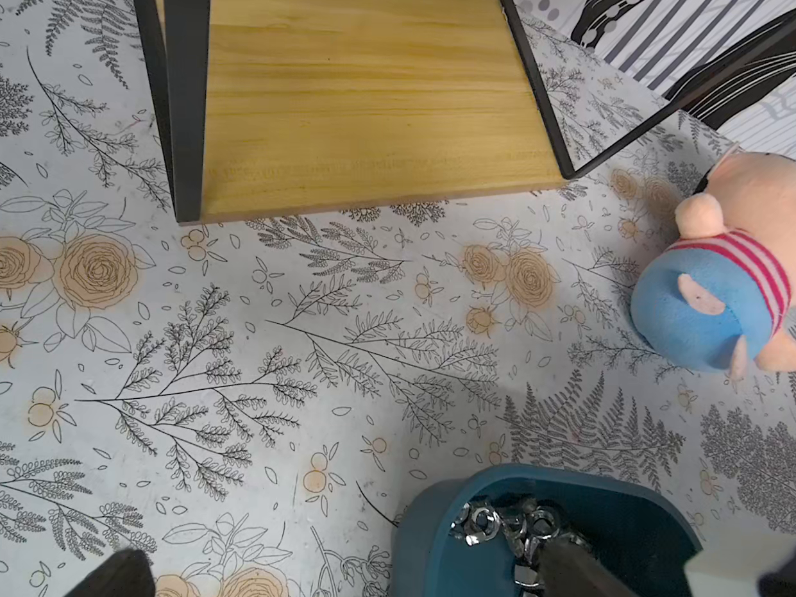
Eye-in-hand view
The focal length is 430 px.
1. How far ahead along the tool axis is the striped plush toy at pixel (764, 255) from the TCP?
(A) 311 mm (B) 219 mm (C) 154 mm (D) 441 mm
B
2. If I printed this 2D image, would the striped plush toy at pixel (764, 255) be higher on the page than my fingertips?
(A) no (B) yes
B
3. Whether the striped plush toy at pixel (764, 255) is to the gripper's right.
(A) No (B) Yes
B
